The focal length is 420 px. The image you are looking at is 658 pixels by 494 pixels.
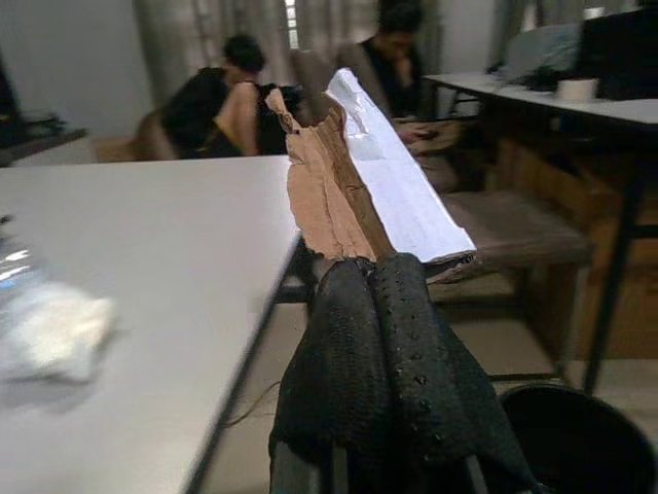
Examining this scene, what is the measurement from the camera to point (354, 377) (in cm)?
6.1

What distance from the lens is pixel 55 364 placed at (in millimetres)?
237

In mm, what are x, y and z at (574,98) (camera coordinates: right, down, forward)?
(587, -367, 1008)

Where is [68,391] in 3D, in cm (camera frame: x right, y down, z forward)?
(-14.6, 7.8, 22.8)

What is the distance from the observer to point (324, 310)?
0.250 feet

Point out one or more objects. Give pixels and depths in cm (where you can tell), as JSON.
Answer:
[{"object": "bin", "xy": [576, 438]}, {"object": "strip", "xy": [355, 179], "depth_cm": 13.8}]

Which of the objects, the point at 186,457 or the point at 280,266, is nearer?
the point at 186,457

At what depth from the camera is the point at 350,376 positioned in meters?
0.06

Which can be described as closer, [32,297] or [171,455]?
[171,455]

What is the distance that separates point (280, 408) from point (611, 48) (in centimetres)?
120.3

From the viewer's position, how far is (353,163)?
0.466 feet

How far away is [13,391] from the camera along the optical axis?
0.23 meters

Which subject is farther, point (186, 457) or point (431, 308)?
point (186, 457)

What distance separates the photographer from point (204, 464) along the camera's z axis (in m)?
0.19

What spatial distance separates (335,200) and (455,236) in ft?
0.13

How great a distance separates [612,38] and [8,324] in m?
1.22

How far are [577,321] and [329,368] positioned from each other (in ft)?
3.75

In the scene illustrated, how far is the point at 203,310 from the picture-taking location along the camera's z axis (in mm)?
291
